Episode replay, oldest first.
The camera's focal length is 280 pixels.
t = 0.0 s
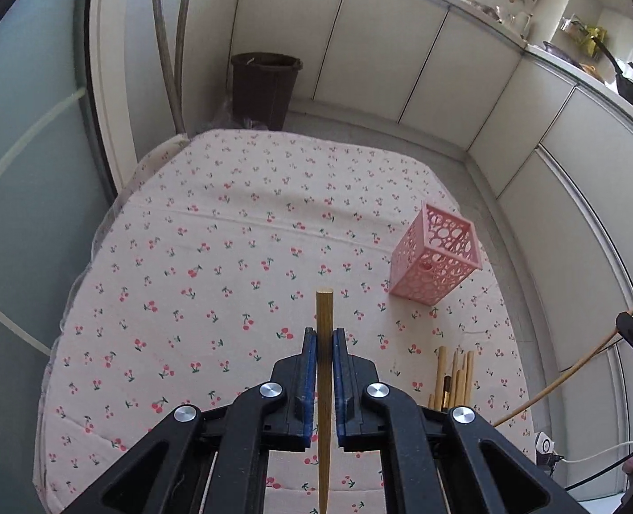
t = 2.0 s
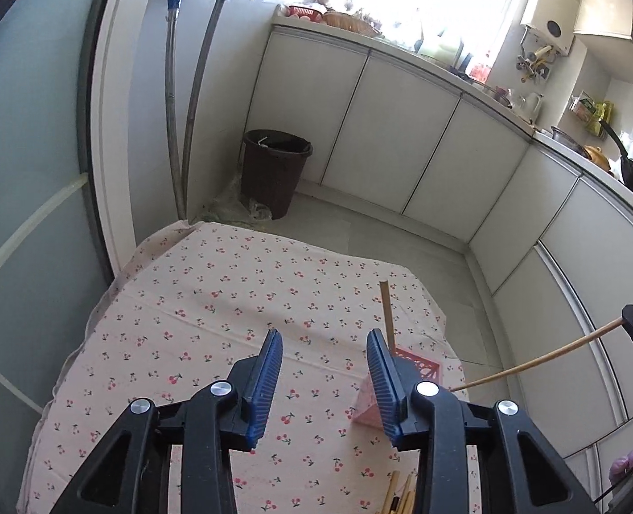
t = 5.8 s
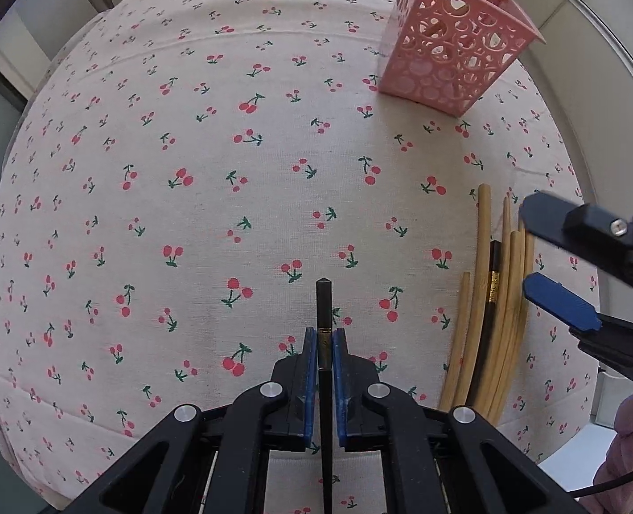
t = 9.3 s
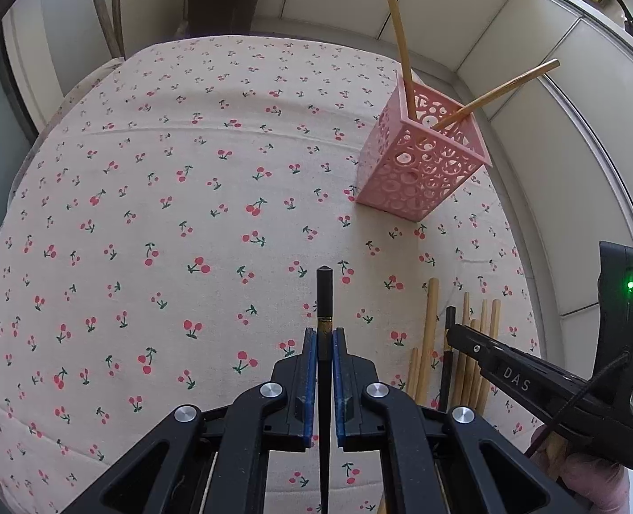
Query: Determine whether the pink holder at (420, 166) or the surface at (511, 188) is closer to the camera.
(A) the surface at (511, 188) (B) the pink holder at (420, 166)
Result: (B)
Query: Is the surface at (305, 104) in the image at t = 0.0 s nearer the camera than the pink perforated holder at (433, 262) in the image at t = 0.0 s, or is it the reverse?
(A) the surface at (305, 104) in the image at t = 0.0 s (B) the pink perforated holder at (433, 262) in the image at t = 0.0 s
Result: (B)
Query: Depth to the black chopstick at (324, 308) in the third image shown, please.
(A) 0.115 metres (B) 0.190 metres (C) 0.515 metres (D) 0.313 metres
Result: (A)
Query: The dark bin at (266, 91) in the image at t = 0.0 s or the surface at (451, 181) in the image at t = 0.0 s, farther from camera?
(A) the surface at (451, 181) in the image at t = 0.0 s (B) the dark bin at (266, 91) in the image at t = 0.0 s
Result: (A)
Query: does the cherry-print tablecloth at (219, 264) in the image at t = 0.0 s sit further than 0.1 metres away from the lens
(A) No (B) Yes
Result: (B)
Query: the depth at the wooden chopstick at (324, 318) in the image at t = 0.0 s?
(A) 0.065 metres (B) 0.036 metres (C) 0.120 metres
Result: (C)
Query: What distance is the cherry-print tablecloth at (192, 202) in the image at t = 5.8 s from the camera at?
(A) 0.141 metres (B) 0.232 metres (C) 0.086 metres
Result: (A)
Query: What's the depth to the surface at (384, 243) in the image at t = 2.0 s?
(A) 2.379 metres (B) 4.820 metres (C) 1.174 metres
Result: (C)
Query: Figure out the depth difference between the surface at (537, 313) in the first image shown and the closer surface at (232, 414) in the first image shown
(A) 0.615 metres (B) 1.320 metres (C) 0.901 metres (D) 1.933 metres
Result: (A)
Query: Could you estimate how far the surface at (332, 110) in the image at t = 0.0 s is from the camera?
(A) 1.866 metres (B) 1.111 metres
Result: (B)
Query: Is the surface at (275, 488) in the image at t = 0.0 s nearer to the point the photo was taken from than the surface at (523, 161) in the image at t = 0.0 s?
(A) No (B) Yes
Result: (B)
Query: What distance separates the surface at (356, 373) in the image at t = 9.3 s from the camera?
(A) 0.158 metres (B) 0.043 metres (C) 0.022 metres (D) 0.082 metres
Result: (D)
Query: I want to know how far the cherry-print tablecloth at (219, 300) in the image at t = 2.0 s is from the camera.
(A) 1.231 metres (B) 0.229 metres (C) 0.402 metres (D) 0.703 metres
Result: (C)
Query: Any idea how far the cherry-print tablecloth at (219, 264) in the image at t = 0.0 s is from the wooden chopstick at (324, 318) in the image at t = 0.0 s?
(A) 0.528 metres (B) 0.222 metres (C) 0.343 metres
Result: (B)
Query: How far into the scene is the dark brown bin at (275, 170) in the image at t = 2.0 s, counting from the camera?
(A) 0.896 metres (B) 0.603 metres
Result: (A)
